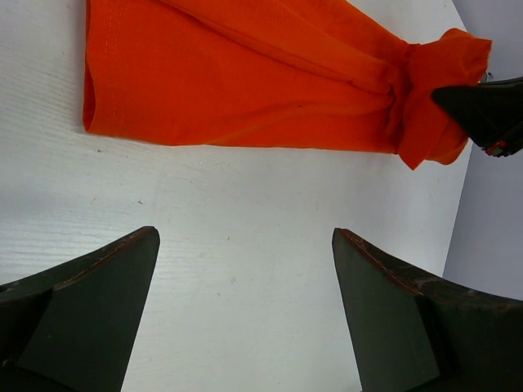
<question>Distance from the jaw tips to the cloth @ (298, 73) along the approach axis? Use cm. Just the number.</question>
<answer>21.4</answer>
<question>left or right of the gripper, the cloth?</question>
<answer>right</answer>
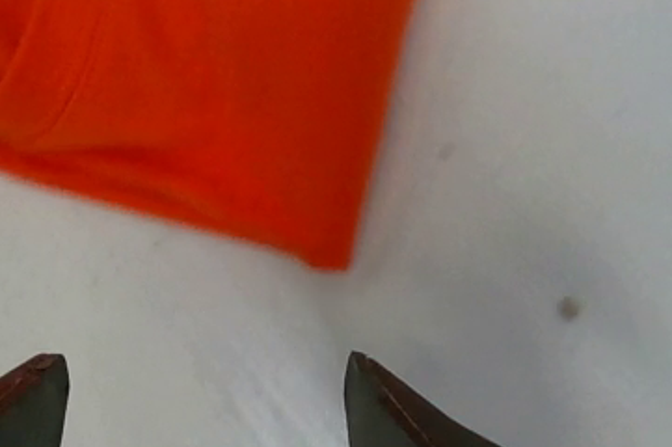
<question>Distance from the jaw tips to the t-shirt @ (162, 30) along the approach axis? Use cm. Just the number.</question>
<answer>11.6</answer>
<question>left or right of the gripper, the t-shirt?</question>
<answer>left</answer>
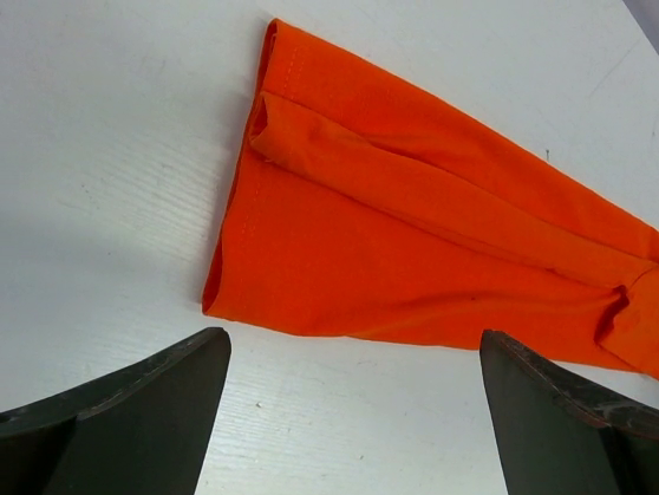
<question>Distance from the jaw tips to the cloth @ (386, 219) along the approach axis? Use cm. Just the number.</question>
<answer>14.8</answer>
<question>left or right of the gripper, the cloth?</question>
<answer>right</answer>
